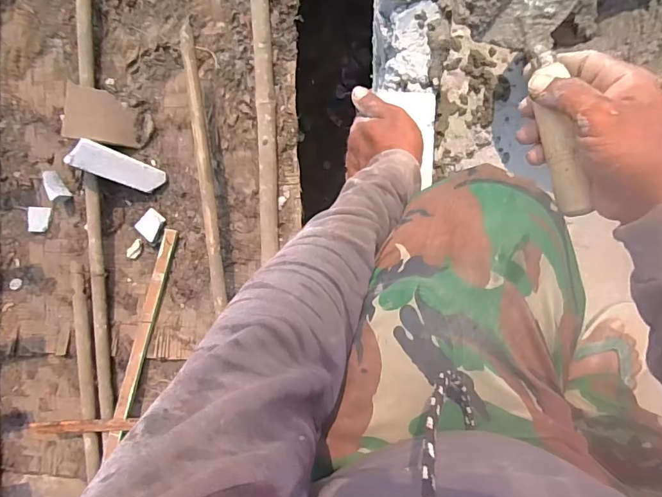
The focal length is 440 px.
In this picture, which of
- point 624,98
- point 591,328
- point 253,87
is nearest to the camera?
point 624,98

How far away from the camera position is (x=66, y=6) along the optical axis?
52.49 inches

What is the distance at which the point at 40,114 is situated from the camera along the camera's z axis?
1344mm

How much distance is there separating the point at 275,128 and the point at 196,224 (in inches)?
15.18

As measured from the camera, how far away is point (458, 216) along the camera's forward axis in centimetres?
35.5

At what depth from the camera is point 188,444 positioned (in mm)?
226

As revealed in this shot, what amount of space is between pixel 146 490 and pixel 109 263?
1.277m

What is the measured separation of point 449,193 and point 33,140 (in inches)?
56.50

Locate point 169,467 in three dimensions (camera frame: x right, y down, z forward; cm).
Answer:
(-8.2, 11.1, 22.0)

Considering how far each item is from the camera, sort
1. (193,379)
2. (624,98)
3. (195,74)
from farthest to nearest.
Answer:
(195,74)
(624,98)
(193,379)

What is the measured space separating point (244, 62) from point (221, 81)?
0.289 ft

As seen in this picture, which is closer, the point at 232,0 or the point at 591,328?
the point at 591,328

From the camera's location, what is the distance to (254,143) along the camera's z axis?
4.131 ft

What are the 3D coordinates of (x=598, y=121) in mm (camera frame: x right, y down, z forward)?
(185, -87, 311)

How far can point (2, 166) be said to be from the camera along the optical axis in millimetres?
1331

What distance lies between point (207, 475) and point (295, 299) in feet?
0.475

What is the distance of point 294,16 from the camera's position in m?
1.214

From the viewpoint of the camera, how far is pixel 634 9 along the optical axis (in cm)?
66.2

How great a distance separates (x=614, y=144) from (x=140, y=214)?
1.304 m

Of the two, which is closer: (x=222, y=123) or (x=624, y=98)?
(x=624, y=98)

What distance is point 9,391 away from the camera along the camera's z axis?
136.8 centimetres

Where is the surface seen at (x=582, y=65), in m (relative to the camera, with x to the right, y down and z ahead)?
(0.203, -0.148, 0.364)

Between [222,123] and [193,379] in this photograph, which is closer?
[193,379]
